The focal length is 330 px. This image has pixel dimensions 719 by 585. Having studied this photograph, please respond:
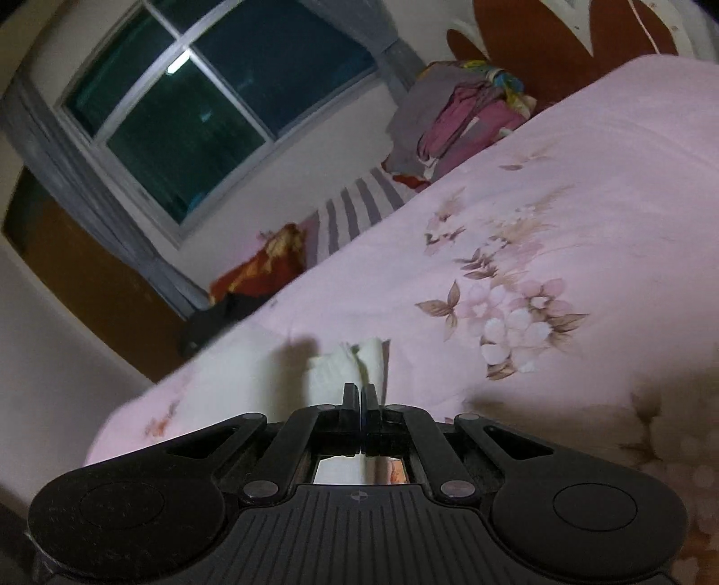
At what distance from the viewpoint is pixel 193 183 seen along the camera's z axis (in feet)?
5.73

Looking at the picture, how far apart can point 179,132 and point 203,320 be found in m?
1.21

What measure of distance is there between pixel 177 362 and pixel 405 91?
2.45 m

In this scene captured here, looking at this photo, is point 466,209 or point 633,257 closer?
point 633,257

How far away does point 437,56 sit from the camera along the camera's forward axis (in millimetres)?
1398

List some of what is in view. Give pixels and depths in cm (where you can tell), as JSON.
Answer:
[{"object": "white garment", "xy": [355, 367], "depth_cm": 32.2}, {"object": "red patterned cloth", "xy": [265, 261]}]

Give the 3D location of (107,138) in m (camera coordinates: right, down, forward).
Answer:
(-1.597, -1.091, 1.448)

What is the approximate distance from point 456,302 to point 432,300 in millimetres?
28

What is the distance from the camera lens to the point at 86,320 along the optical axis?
2.06m

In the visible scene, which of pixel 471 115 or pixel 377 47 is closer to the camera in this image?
pixel 471 115

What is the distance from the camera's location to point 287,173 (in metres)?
1.75

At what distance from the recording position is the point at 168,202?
177.8cm

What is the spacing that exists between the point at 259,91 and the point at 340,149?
1.935ft

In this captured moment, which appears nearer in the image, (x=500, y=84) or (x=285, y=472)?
(x=285, y=472)

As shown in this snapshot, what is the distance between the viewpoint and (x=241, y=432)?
0.08m

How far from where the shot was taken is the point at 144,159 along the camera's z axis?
1.59m

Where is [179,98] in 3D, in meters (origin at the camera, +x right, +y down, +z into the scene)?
(-1.045, -1.233, 1.442)

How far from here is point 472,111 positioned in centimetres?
101.2
